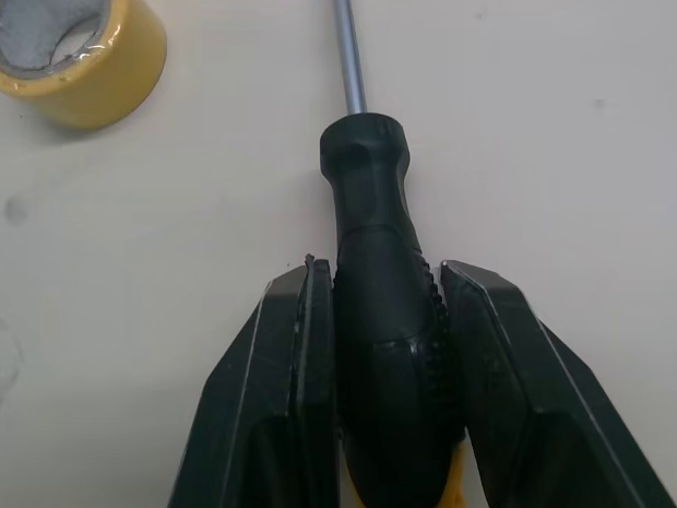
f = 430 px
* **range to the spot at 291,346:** 6 centimetres
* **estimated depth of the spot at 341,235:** 9 centimetres
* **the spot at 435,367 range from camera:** 8 centimetres
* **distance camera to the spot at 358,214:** 9 centimetres
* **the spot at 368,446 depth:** 8 centimetres
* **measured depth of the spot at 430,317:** 8 centimetres
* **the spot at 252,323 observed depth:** 7 centimetres
